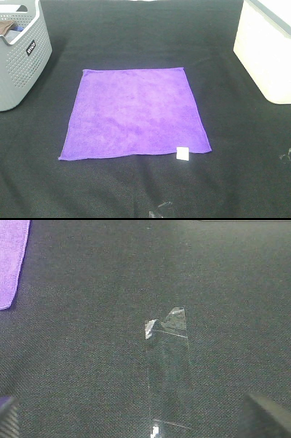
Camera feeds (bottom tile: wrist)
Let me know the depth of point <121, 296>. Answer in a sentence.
Seen from the camera, point <121, 296> lies at a depth of 15.4 in.

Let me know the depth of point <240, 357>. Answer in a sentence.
Seen from the camera, point <240, 357> lies at a depth of 14.2 in.

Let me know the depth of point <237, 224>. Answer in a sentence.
Seen from the camera, point <237, 224> lies at a depth of 17.9 in.

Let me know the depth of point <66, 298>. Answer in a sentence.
Seen from the camera, point <66, 298> lies at a depth of 15.2 in.

